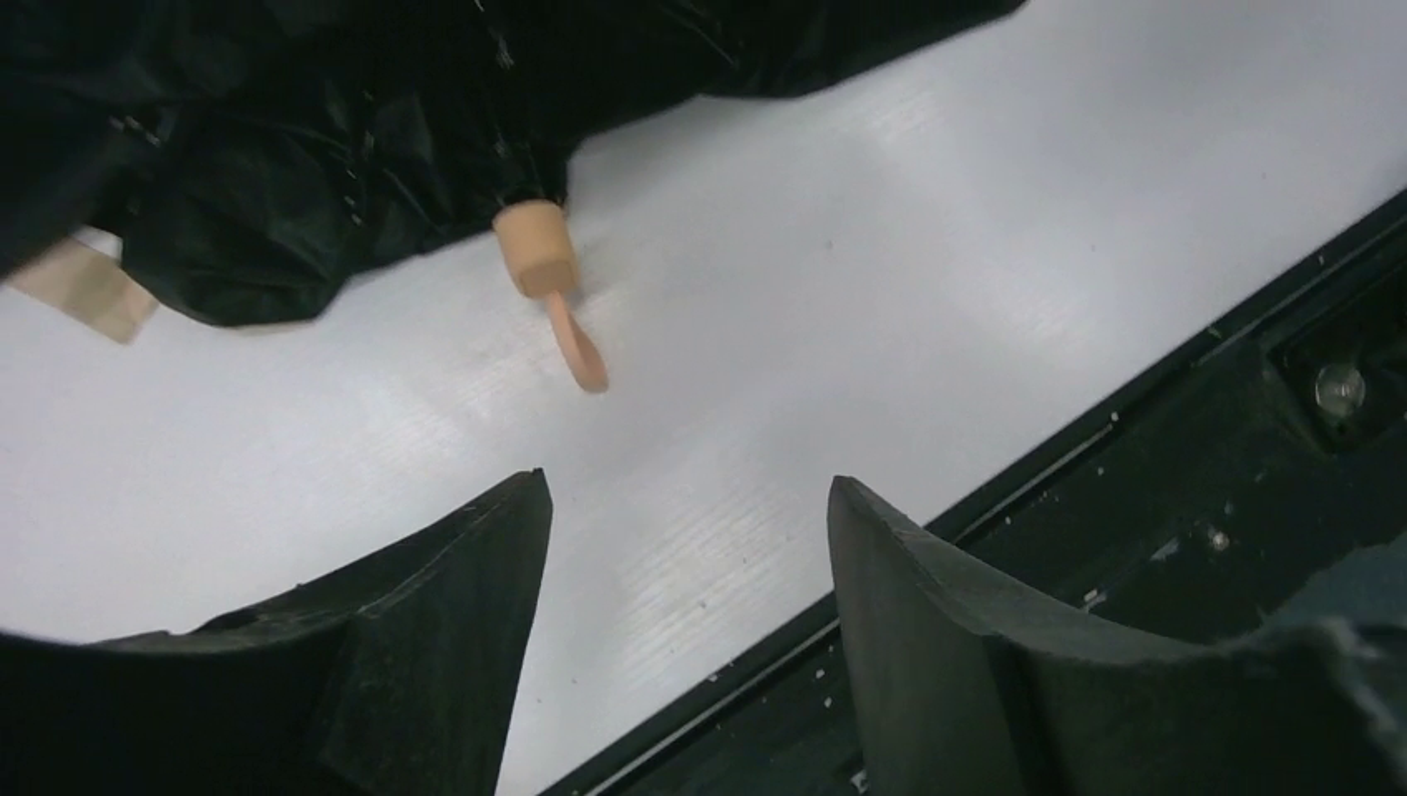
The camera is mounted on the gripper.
- What's the tan fabric at pixel (75, 281)'s width? Use cm.
- 3.1 centimeters
- What distance separates the tan fabric at pixel (75, 281) from the camera? Use cm.
- 31.5 centimeters
